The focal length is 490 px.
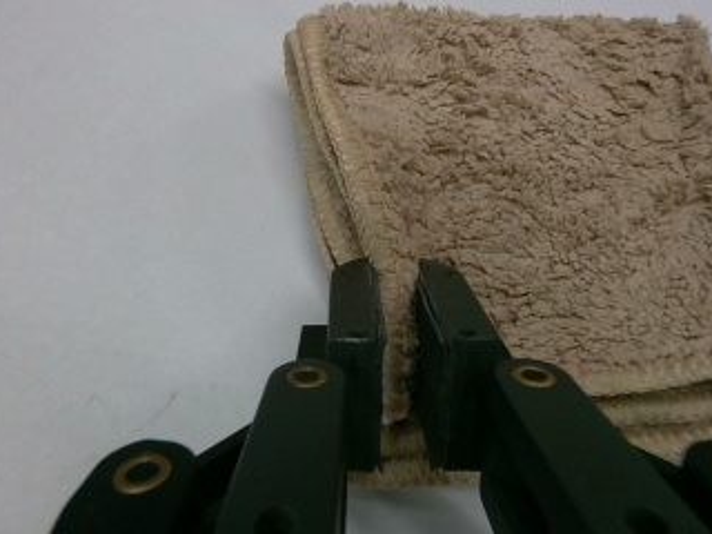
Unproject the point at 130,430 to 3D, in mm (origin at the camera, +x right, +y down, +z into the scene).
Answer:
(-49, 35, 104)

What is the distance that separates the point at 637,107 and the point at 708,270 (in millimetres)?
50

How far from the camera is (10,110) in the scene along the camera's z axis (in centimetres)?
14.0

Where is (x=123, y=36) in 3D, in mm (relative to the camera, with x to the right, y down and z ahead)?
(-77, -76, 158)

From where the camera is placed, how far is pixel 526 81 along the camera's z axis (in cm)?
13.1

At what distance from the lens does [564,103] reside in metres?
0.129

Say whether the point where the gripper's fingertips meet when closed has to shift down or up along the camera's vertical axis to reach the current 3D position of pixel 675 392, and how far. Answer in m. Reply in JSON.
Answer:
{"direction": "down", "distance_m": 0.018}

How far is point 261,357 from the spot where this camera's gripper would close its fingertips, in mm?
33

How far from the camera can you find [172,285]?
120 millimetres

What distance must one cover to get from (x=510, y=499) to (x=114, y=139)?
13.5 centimetres

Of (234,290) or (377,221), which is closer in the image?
(377,221)

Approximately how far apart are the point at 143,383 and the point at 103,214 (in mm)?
48

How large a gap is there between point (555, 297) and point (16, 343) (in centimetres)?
12.0

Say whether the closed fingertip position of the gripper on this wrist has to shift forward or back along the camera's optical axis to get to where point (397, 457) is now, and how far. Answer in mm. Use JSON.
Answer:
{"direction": "back", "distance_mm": 27}

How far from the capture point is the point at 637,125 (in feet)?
0.418

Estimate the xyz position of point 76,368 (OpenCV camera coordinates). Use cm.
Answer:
(-6.3, 2.3, 10.9)

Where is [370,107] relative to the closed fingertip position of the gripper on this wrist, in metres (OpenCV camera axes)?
(-0.004, -0.046, 0.008)

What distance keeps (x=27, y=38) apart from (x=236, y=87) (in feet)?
0.232

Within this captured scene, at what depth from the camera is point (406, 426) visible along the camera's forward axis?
0.281ft

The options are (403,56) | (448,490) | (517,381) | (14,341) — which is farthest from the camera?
(403,56)

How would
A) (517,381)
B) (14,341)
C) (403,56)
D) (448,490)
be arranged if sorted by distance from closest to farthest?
1. (517,381)
2. (448,490)
3. (14,341)
4. (403,56)

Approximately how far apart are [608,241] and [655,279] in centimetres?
1.2

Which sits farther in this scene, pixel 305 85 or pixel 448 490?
pixel 305 85

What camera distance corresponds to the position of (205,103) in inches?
5.81

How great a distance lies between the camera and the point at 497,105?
12.6 cm

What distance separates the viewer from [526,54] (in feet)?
0.445

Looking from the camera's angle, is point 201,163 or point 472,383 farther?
point 201,163
